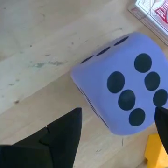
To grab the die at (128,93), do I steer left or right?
right
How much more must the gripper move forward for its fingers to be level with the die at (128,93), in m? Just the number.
0.019
